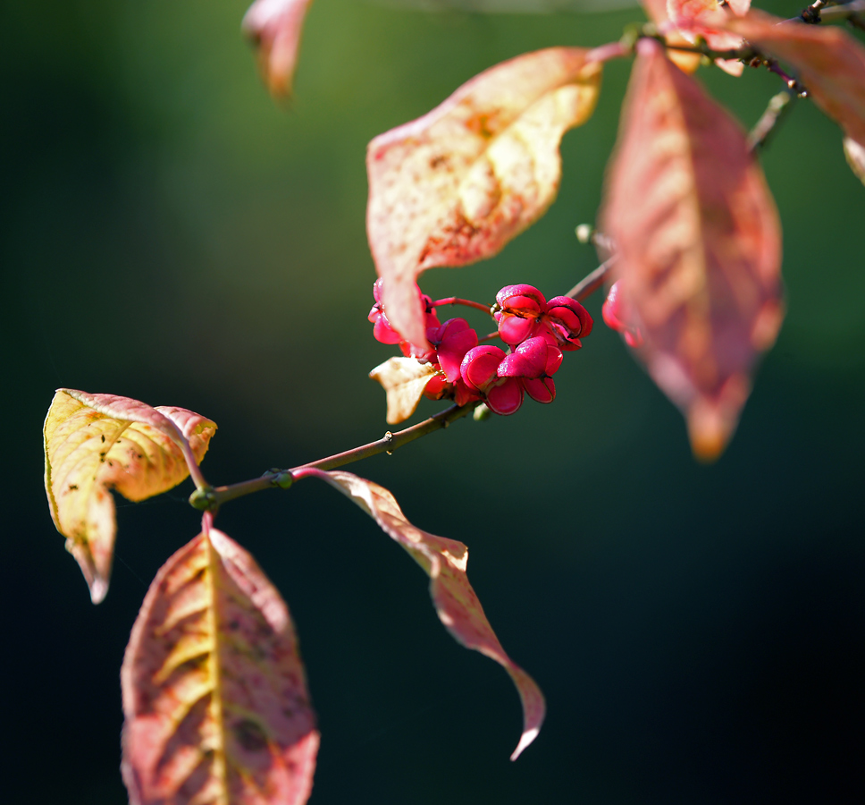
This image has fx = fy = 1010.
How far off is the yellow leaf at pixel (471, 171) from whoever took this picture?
15.5 centimetres
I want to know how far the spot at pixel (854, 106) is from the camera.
13.1 centimetres
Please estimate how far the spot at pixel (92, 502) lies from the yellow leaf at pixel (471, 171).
9.9 centimetres
